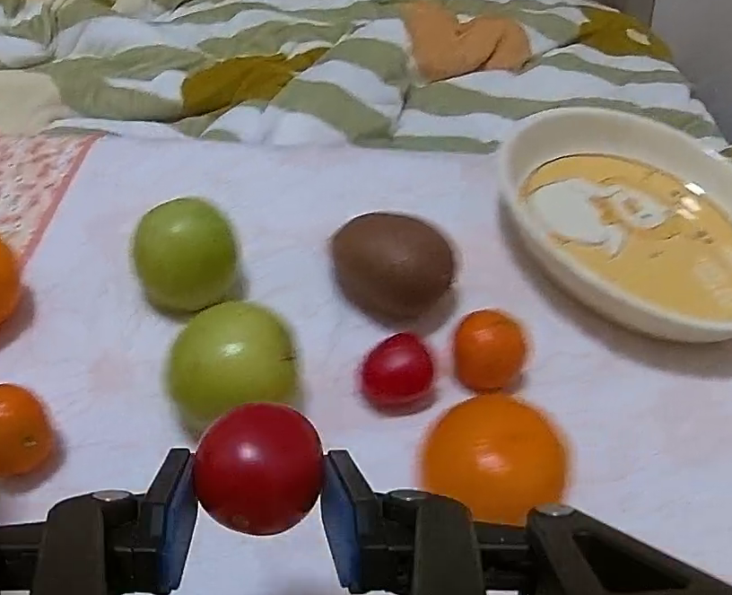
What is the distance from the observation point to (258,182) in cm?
39.2

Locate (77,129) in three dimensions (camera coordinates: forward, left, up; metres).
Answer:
(0.730, 0.339, 0.204)

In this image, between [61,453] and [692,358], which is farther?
[692,358]

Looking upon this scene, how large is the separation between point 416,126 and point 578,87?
277 mm

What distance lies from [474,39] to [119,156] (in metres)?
0.70

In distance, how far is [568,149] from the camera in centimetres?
42.9

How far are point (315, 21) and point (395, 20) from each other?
156mm

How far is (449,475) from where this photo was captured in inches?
9.03

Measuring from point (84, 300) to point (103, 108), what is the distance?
1.777ft

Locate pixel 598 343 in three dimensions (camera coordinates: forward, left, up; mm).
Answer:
(327, -119, -22)

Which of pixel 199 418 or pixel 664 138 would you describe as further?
pixel 664 138

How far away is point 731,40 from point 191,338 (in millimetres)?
1184

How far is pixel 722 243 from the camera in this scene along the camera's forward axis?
0.39 meters

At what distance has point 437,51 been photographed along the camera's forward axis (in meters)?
0.91

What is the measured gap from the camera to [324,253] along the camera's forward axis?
13.92 inches

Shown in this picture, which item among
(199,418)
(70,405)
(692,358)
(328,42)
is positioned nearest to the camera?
(199,418)

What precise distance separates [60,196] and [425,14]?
736mm

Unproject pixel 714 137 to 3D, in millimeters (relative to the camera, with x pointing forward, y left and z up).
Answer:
(835, -498, 221)

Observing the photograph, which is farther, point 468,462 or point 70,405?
point 70,405

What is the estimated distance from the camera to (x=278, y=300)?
0.33 meters

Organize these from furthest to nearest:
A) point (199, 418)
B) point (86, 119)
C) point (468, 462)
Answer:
point (86, 119) > point (199, 418) > point (468, 462)

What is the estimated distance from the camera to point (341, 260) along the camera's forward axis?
0.32m

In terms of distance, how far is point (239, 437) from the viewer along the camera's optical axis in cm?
12.9
